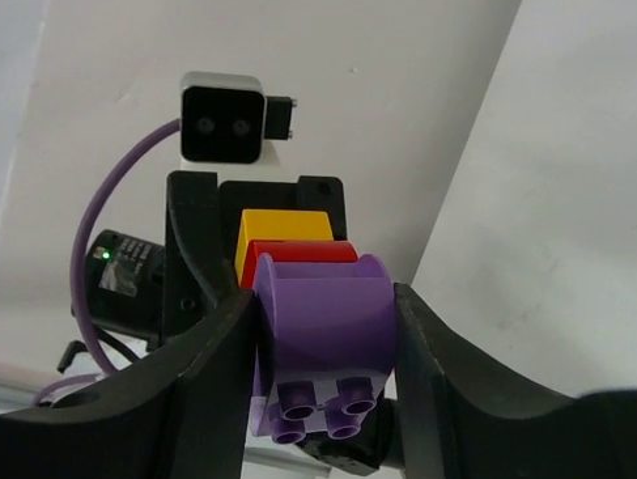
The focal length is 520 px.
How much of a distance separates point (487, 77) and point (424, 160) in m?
0.143

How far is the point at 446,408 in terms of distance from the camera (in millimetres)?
64

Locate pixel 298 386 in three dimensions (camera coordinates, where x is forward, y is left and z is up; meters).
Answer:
(0.129, 0.005, -0.036)

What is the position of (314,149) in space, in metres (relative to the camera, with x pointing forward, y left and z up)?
(0.720, 0.005, 0.125)

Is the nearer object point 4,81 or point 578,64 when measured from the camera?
point 578,64

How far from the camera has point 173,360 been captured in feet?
0.304

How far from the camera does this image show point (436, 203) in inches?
29.87

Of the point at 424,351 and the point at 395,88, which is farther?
the point at 395,88

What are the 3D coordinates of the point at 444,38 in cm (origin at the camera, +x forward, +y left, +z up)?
(68.7, -17.1, 27.3)

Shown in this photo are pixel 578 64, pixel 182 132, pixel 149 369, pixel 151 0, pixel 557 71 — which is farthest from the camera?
pixel 151 0

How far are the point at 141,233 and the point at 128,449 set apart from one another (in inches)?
28.21

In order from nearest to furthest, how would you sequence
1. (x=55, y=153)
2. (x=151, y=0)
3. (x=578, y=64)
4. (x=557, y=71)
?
(x=578, y=64)
(x=557, y=71)
(x=151, y=0)
(x=55, y=153)

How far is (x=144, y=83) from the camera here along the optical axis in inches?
26.55

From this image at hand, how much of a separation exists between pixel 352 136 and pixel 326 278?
24.01 inches

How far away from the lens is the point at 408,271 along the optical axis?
2.588 feet

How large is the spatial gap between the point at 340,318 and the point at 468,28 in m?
0.669

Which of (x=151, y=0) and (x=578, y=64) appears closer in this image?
(x=578, y=64)

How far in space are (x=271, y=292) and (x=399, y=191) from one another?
640 millimetres

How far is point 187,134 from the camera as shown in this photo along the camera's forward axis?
26.8 centimetres

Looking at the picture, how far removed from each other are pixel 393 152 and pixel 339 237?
51.6 cm

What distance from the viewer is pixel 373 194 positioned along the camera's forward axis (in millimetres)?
747

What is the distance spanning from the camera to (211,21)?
65.9cm

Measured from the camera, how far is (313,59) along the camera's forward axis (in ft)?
2.240
